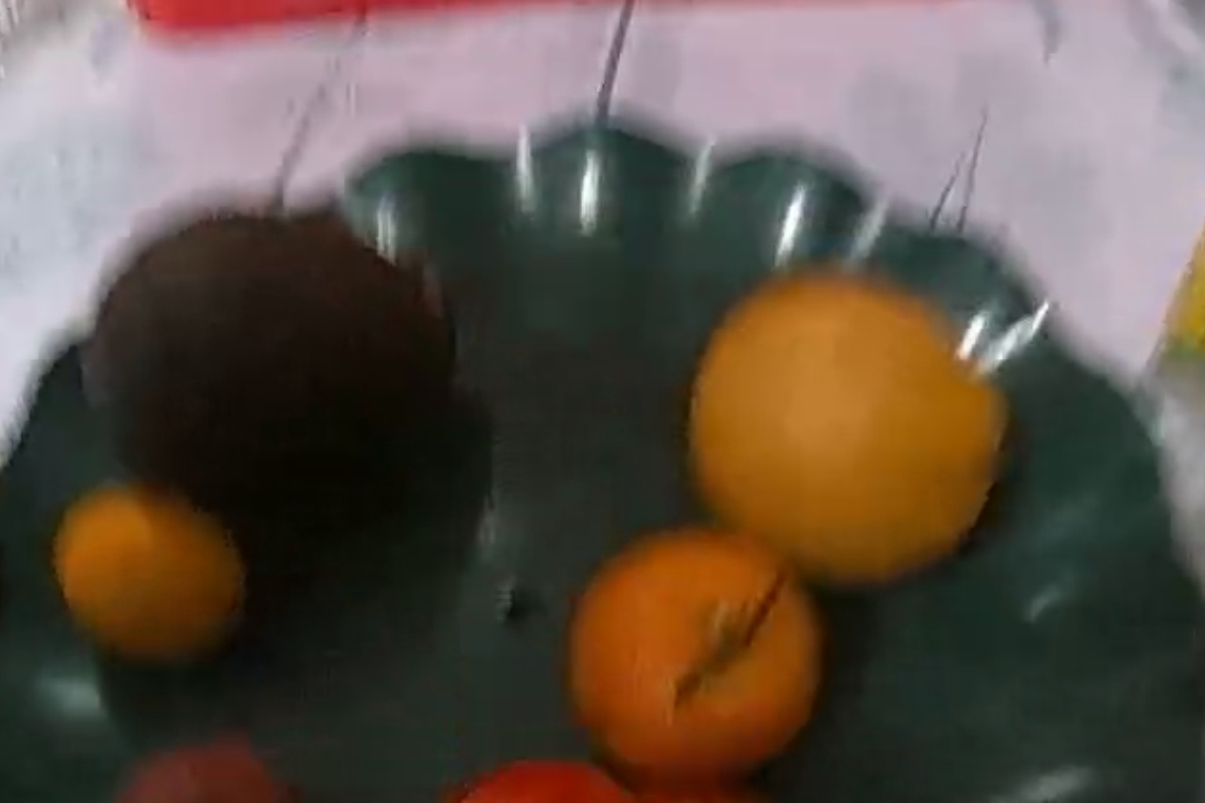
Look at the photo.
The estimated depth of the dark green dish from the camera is one hundred eighty-three millimetres.
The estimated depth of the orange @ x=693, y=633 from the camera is one hundred seventy-three millimetres.
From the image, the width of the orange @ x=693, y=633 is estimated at forty millimetres.
